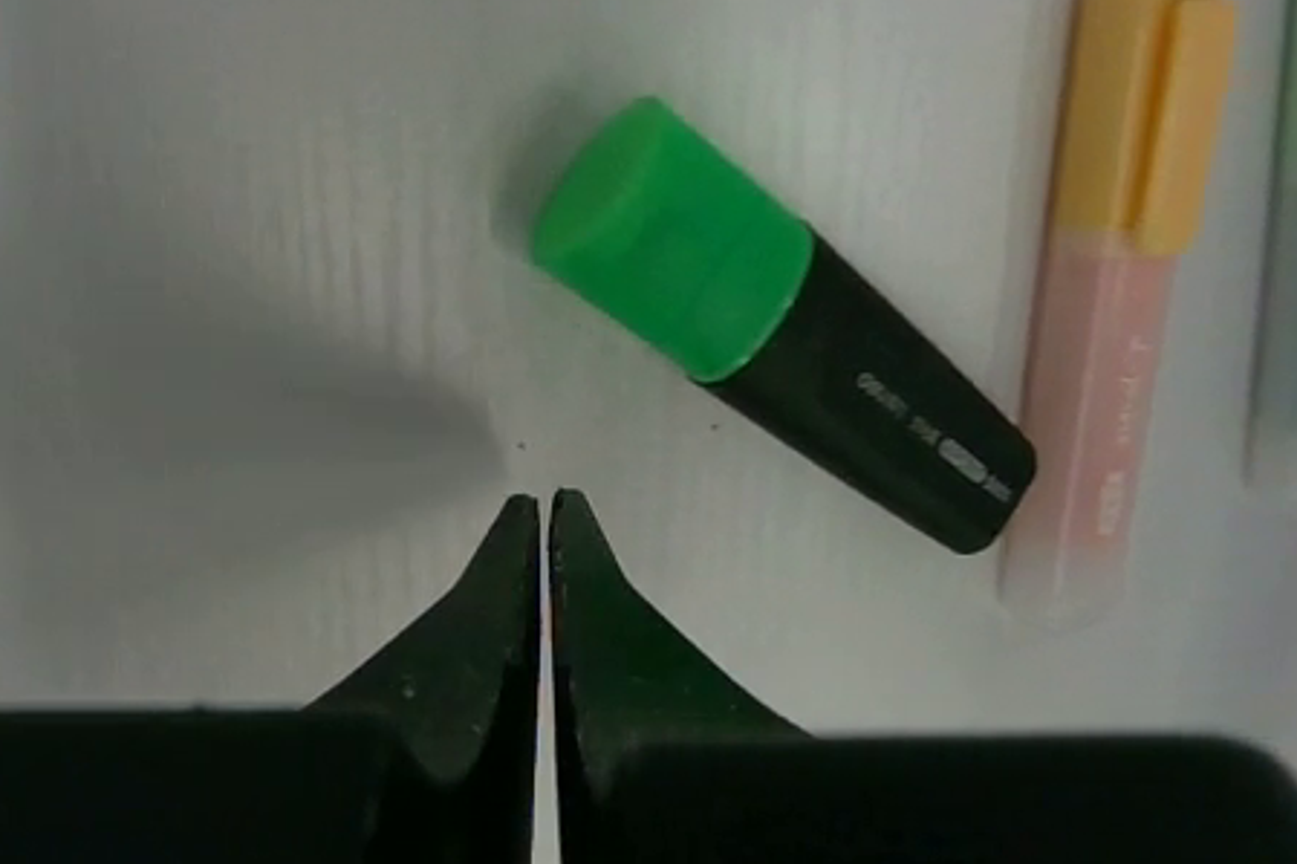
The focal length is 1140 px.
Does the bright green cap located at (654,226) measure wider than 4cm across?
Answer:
No
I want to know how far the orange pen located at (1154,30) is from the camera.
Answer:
~18cm
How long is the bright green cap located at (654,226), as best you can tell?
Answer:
~4cm
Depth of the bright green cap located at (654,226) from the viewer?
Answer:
~14cm
